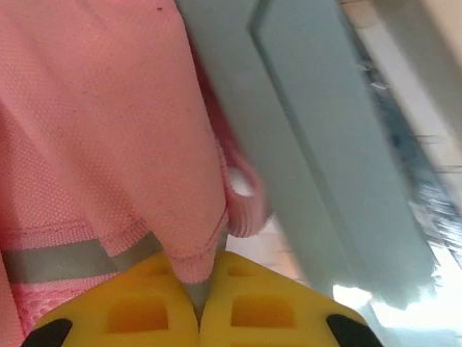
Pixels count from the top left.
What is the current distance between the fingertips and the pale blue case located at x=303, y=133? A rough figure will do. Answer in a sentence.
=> Distance is 40 mm.
